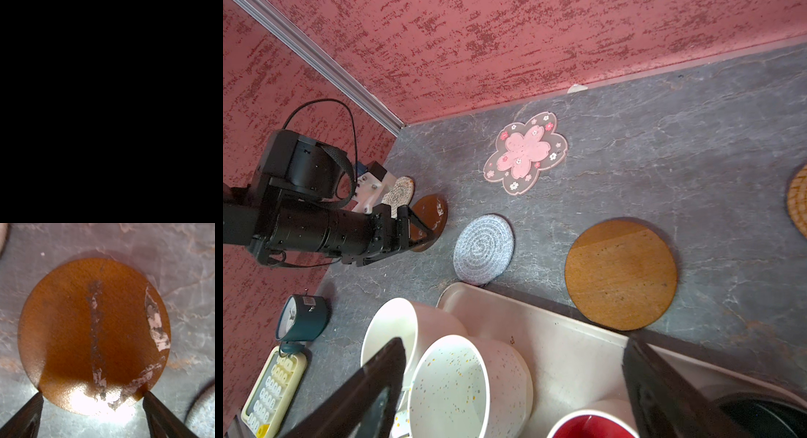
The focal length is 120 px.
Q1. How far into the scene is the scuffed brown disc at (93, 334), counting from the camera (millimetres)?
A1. Close to 85 mm.

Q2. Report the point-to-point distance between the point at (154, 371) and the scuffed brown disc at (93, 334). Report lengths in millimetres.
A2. Around 53 mm, point to point.

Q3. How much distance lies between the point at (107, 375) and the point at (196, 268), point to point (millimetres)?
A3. Somewhere around 100 mm.

